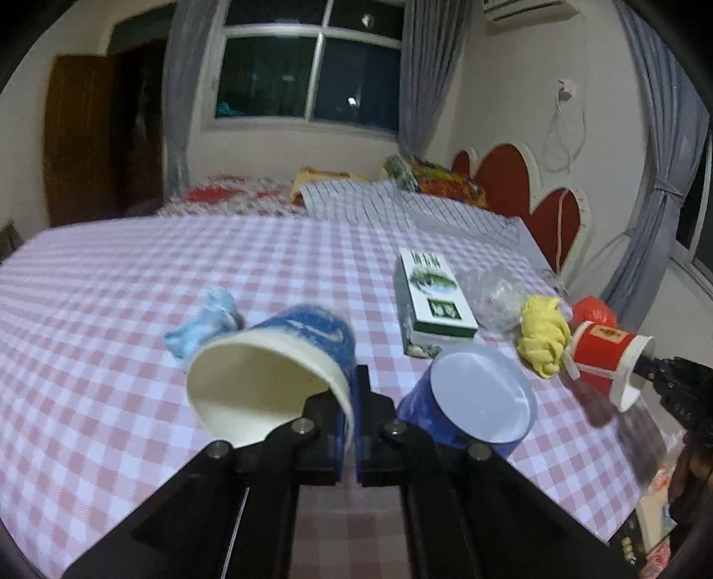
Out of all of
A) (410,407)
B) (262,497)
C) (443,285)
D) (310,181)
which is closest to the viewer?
(262,497)

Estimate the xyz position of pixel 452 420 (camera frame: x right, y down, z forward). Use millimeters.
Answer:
(46, 53, 108)

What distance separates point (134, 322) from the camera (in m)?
0.185

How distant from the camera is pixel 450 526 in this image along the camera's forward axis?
4.3 centimetres

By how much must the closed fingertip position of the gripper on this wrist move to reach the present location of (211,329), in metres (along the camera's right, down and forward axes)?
(-0.090, -0.016, 0.033)

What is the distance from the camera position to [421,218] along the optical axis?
1.418m

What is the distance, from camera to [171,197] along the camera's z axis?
5.838 feet

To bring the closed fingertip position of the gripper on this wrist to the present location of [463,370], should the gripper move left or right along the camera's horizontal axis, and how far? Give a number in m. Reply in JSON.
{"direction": "right", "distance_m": 0.062}

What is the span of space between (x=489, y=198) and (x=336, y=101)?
1441mm

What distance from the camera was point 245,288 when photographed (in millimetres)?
253

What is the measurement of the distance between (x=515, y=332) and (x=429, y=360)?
0.130 meters

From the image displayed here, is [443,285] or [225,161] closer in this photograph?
[443,285]

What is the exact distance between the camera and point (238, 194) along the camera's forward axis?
4.592ft

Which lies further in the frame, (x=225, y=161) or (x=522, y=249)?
(x=225, y=161)

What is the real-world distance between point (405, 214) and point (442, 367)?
1.133 metres

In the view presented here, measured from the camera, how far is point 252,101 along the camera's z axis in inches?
65.85

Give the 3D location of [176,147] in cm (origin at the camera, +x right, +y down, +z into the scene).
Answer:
(-135.9, -121.4, 158.0)

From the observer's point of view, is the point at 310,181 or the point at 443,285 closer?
the point at 443,285

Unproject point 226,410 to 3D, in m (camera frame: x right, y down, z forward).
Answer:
(-0.065, 0.058, 0.127)

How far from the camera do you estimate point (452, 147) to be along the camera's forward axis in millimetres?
1948

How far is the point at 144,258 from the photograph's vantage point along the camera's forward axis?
0.270 m

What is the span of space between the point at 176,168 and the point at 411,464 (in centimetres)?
239.5

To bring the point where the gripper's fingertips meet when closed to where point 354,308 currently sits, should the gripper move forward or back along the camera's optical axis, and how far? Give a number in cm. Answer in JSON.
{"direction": "forward", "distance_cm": 12.3}

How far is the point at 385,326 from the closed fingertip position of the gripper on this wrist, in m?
0.114

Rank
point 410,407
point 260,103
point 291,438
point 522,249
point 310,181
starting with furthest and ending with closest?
point 260,103 → point 310,181 → point 522,249 → point 410,407 → point 291,438

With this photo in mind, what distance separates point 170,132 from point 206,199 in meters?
1.009

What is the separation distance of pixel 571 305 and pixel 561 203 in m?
0.480
